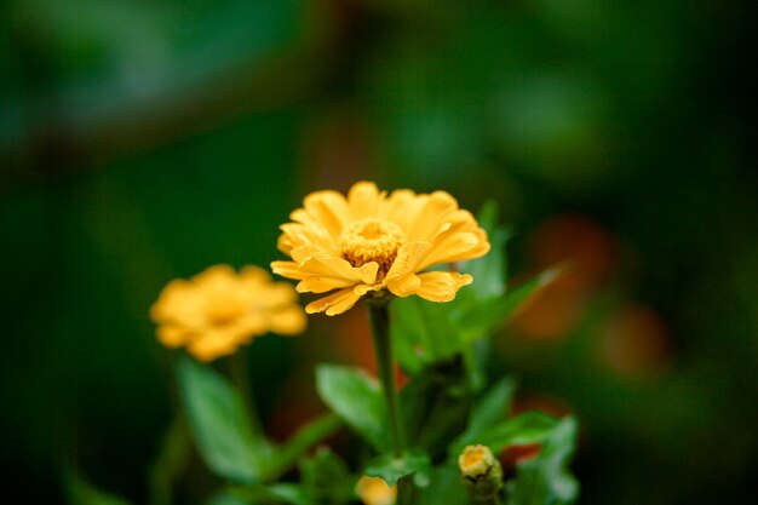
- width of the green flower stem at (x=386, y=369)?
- 0.4 cm
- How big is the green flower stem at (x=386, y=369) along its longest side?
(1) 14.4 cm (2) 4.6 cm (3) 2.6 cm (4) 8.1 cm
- 2
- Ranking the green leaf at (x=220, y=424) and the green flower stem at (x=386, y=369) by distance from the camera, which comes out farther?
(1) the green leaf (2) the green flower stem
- 1
